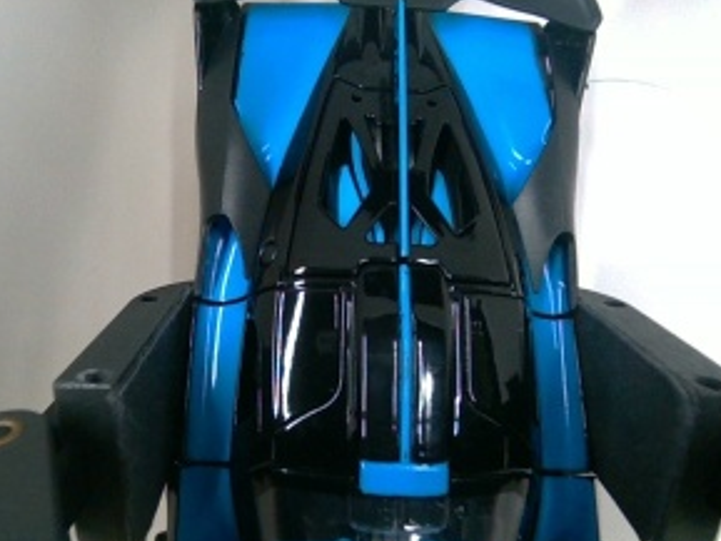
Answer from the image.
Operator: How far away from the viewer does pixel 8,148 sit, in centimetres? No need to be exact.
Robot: It's 16 cm away.
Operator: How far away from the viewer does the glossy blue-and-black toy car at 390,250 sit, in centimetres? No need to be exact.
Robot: It's 7 cm away.
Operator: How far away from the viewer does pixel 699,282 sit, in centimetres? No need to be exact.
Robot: It's 14 cm away.
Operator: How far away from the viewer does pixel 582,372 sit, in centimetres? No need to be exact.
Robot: It's 8 cm away.
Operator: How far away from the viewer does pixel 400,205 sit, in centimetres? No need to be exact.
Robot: It's 7 cm away.
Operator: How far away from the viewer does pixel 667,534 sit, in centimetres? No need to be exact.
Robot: It's 7 cm away.
